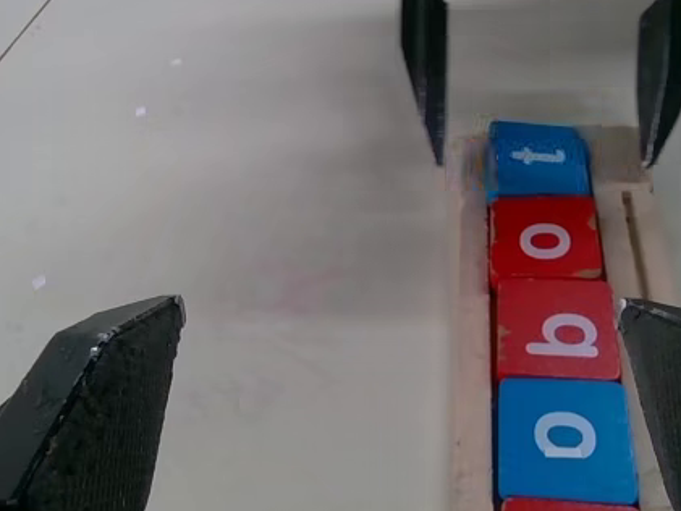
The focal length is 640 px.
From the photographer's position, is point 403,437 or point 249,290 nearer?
point 403,437

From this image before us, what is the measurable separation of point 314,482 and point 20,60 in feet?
0.881

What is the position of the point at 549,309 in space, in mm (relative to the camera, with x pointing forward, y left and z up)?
(172, -56, -15)

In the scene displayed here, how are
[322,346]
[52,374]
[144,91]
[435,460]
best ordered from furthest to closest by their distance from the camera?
[144,91]
[322,346]
[435,460]
[52,374]

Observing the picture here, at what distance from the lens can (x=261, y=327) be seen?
197 mm

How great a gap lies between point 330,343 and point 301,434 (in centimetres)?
2.9

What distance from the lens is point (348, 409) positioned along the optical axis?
6.88 inches

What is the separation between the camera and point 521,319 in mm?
171

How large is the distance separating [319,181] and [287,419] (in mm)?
92

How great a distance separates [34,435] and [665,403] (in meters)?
0.081

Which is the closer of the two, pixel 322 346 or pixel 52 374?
pixel 52 374

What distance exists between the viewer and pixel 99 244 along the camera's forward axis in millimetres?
229

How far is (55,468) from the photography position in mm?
62

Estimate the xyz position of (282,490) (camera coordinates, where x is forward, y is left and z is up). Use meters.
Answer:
(0.162, 0.015, -0.061)

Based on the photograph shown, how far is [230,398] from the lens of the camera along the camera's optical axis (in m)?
0.183

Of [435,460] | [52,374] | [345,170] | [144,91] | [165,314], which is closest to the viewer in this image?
[52,374]

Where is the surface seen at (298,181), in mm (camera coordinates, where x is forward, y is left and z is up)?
(233, 16, 26)

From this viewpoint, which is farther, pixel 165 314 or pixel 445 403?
pixel 445 403

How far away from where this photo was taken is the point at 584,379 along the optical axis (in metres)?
0.158

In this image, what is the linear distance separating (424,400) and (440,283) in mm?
40

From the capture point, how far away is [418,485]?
6.22 inches

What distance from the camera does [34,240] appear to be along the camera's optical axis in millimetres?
235

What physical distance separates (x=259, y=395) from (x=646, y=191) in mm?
134
